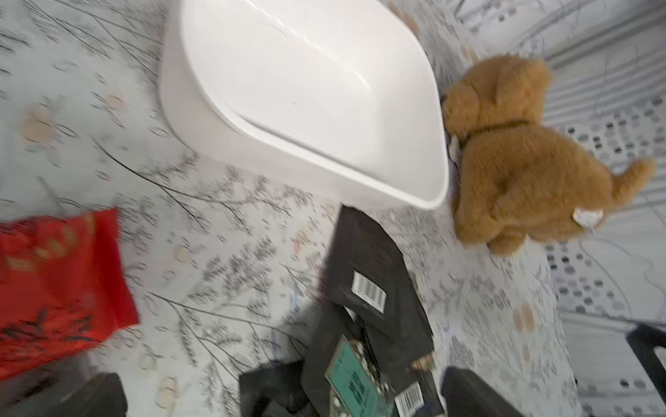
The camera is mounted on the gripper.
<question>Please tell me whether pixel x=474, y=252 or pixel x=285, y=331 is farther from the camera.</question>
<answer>Of the two, pixel x=474, y=252 and pixel x=285, y=331, the farther is pixel x=474, y=252.</answer>
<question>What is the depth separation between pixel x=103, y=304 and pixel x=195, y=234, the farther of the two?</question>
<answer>Along the viewing axis, pixel x=195, y=234 lies beyond pixel x=103, y=304 by 6.2 cm.</answer>
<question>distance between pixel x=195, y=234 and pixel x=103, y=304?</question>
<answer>The direct distance between pixel x=195, y=234 and pixel x=103, y=304 works out to 6.9 cm.</answer>
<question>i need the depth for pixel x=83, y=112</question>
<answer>The depth of pixel x=83, y=112 is 16.9 cm.</answer>
